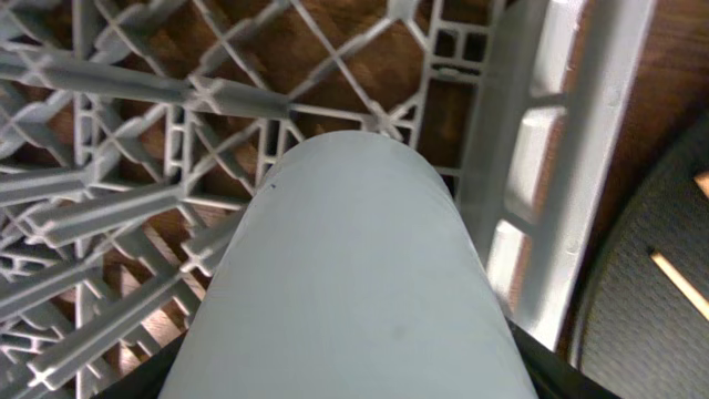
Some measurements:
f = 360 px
Find the distance between pixel (579,343) and the camera. (in cm) Answer: 19.5
what is distance between pixel (420,105) and pixel (324,71)
(in cm) Answer: 5.0
How far are pixel (542,110) and pixel (579,343) from each other? (in cm) Answer: 14.7
At what distance from the camera does pixel (166,150) appear? (in cm) Answer: 18.6
How far back from the lens is pixel (324,71)? (in cm) Answer: 17.5
pixel (242,130) further than 9 centimetres from cam
Reply YES or NO. Answer: YES
Range to pixel (420,105)? (in cm) Answer: 17.4
For this image, determine the depth of pixel (542,110). (in cm) Answer: 11.5
